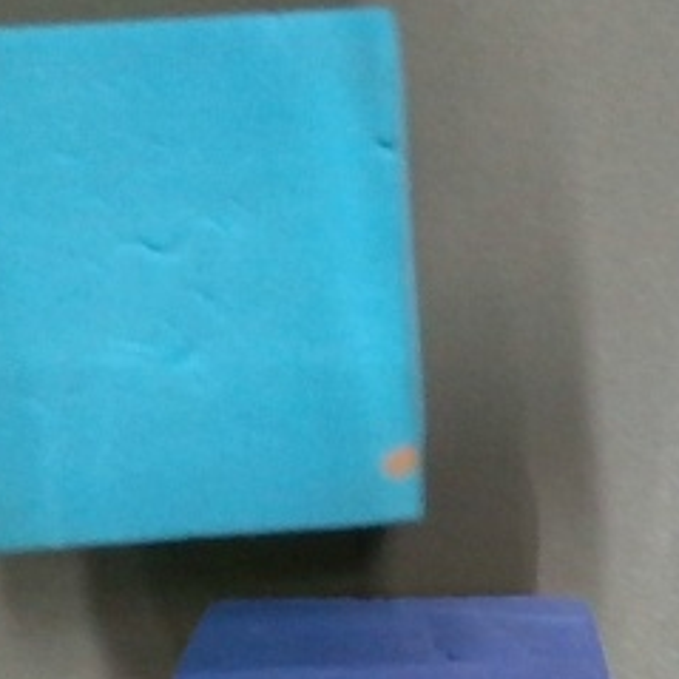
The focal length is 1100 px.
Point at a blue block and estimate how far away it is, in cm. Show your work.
Location: (134, 228)
Opposite edges: (112, 24), (147, 540)
Size in pixels = sqrt((147 - 112)**2 + (540 - 24)**2) = 517 px
Actual size ~ 5.7 cm
Distance from the camera = focal length * actual size / size in pixels = 1100 * 5.7 / 517 = 12.1 cm
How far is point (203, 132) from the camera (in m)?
0.12
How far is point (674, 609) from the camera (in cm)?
19.0
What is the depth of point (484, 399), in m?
0.18
